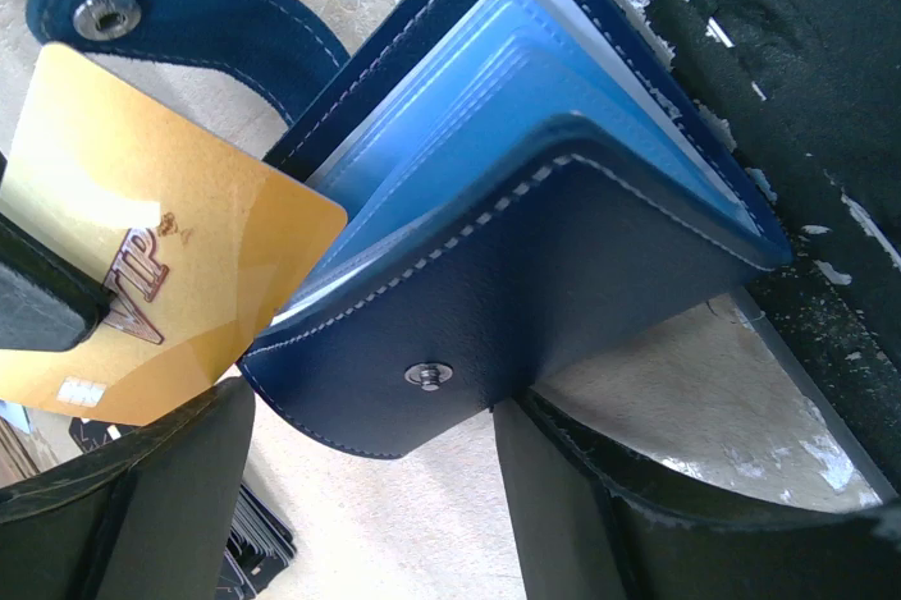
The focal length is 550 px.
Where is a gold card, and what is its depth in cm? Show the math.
Pixel: (197, 229)
Endpoints: (4, 214), (282, 303)
Size in the image = √((282 − 4)² + (303 − 214)²) = 292 px
Actual size ≈ 5.2 cm
Distance from the camera = focal length × actual size ÷ size in the image = 550 × 5.2 ÷ 292 = 9.8 cm
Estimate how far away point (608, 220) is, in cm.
8.1
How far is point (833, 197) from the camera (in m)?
0.097
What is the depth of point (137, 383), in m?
0.120
